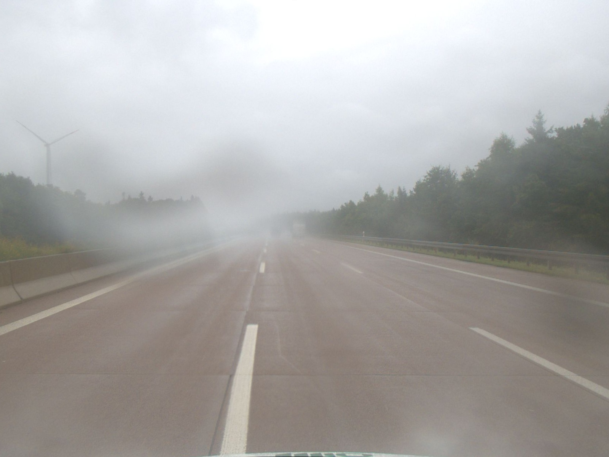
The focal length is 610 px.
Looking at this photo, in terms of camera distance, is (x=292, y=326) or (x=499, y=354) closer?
(x=499, y=354)

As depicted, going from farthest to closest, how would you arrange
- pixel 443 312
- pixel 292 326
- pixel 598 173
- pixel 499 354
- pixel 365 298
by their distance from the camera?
1. pixel 598 173
2. pixel 365 298
3. pixel 443 312
4. pixel 292 326
5. pixel 499 354

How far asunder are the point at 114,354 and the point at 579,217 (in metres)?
50.3

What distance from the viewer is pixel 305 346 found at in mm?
8173

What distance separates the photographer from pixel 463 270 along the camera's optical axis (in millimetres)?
23115

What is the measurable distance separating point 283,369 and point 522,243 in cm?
5628

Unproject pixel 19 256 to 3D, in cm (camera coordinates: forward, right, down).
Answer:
(1255, -587, 55)

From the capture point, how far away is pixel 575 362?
722 cm

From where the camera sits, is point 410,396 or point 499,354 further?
point 499,354

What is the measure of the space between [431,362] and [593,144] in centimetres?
4928

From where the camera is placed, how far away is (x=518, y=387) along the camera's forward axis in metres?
6.09

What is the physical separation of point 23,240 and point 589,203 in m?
46.5

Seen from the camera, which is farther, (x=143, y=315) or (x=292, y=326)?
(x=143, y=315)

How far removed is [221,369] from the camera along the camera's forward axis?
22.2ft

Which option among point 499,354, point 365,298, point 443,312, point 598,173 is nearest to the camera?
point 499,354

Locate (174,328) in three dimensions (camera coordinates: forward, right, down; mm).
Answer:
(9217, -1958, 1440)

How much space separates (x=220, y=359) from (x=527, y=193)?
179ft

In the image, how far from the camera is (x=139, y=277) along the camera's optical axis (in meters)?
18.2

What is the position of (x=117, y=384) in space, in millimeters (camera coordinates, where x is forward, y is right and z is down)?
(5995, -1831, 1452)

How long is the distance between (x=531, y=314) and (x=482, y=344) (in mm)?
3532

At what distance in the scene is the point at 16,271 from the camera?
1236cm

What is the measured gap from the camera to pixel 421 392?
5874mm

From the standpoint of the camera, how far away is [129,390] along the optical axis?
579 cm
